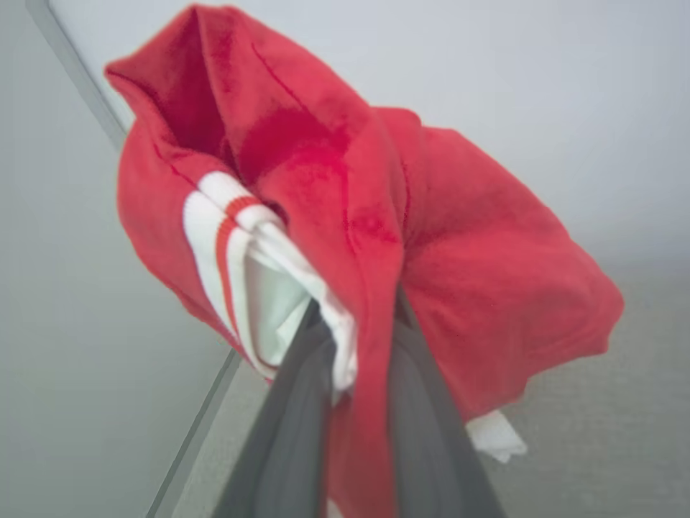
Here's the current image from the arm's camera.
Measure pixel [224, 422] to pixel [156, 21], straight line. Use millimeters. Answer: roughly 510 millimeters
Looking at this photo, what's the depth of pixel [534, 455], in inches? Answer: Pixel [534, 455] sits about 9.8 inches away.
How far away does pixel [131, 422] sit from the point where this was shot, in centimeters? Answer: It's 56.5 centimeters away.
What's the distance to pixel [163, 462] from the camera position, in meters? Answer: Roughly 0.619 meters.
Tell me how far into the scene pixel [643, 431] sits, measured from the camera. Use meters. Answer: Somewhere near 0.241 meters.
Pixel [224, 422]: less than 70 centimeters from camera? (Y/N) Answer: Y
